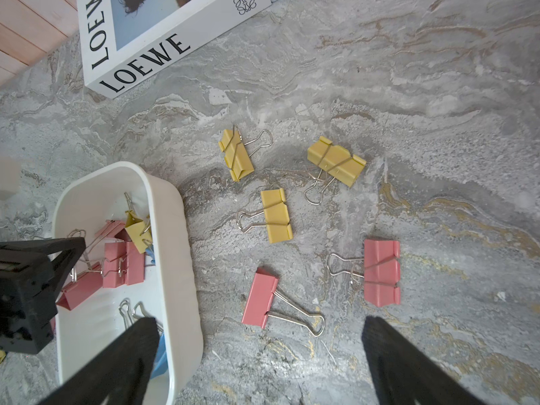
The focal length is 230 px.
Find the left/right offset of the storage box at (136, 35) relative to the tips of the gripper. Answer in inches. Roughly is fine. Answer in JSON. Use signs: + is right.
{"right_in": -6}
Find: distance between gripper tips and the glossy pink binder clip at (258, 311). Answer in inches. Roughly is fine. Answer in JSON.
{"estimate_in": 6}
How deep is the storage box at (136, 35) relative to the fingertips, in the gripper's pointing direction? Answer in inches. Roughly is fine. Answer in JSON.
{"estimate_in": 11}
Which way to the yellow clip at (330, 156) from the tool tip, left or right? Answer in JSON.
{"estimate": "right"}
